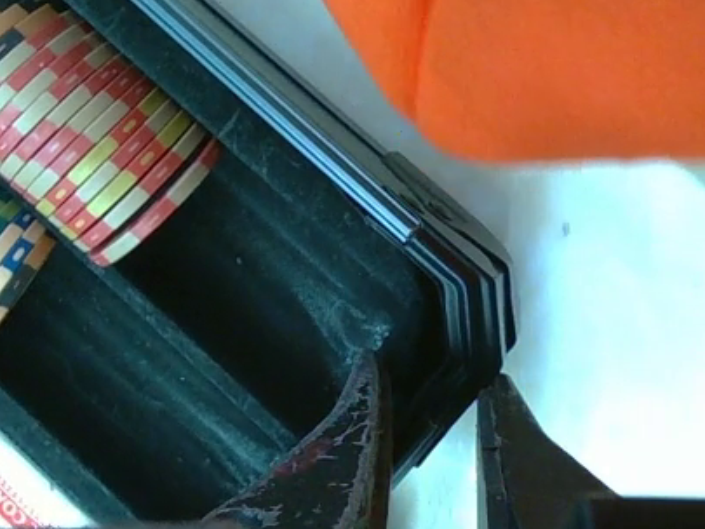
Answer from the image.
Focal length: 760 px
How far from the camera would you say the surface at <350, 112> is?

Judging by eye, the surface at <350, 112> is 187 mm from the camera.

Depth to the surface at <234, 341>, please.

The depth at the surface at <234, 341> is 181 mm.

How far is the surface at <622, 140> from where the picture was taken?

Measured from the camera, the surface at <622, 140> is 109 mm away.

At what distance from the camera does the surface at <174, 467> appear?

Looking through the camera, the surface at <174, 467> is about 194 mm away.

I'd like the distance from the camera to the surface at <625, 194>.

The camera is separated from the surface at <625, 194> by 168 mm.

